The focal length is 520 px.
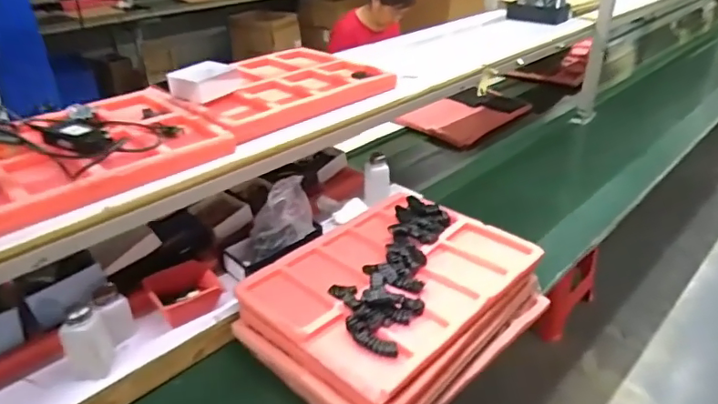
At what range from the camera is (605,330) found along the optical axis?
196.6cm

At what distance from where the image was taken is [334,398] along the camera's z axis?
0.820 metres

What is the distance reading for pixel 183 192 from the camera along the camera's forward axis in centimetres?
86.9

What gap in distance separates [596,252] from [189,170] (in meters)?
1.745

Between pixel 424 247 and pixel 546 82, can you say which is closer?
pixel 424 247

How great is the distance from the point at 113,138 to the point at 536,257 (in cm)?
79.7

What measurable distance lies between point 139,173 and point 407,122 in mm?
1157

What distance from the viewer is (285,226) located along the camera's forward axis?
1.083 meters

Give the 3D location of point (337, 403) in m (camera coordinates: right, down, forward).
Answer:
(-0.033, 0.315, 0.816)

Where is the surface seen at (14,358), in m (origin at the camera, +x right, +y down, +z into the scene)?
(-0.558, 0.253, 0.844)

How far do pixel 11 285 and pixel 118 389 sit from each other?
0.270m

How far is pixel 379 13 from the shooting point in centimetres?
215.7

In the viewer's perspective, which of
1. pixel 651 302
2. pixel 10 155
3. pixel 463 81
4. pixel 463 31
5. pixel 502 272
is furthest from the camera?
pixel 651 302

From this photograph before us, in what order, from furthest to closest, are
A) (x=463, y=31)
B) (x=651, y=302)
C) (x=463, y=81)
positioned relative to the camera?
(x=651, y=302), (x=463, y=31), (x=463, y=81)

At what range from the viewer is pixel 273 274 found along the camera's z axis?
3.282 ft

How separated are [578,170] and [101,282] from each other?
5.128 feet

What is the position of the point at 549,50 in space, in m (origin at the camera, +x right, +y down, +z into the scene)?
(0.604, -0.480, 1.651)

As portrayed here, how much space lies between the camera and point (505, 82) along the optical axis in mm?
2329

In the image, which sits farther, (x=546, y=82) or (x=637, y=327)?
(x=546, y=82)

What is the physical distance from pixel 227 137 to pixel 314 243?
0.971 ft

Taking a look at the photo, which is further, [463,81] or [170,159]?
[463,81]

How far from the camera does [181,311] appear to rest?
0.949m

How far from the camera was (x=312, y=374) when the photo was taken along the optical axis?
847 millimetres
